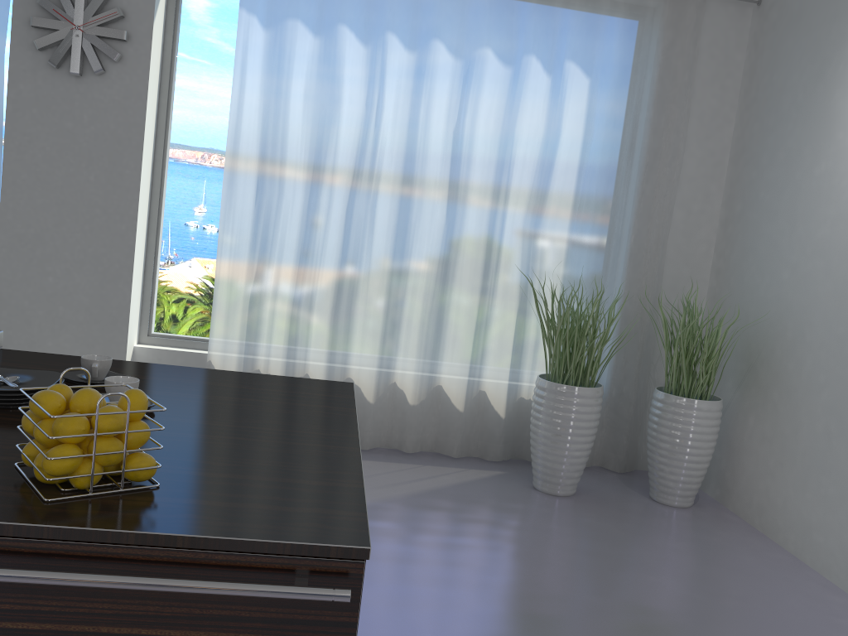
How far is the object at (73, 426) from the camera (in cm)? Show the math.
Edge pixels: (52, 428), (90, 428)
Real span ≈ 6.3 cm
Span in the image = 90 - 52 = 38 px
Focal length ≈ 730 px
Depth = focal length · real span / span in the image = 730 · 6.3 / 38 = 121.0 cm
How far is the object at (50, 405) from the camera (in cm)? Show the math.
Edge pixels: (29, 404), (66, 404)
Real span ≈ 6.4 cm
Span in the image = 66 - 29 = 37 px
Depth = focal length · real span / span in the image = 730 · 6.4 / 37 = 126.3 cm
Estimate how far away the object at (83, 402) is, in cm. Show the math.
Edge pixels: (69, 400), (99, 400)
Real span ≈ 5.2 cm
Span in the image = 99 - 69 = 30 px
Depth = focal length · real span / span in the image = 730 · 5.2 / 30 = 126.5 cm
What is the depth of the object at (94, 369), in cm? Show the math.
Edge pixels: (63, 373), (109, 374)
Real span ≈ 12.6 cm
Span in the image = √((109 - 63)² + (374 - 373)²) = 46 px
Depth = focal length · real span / span in the image = 730 · 12.6 / 46 = 200.0 cm
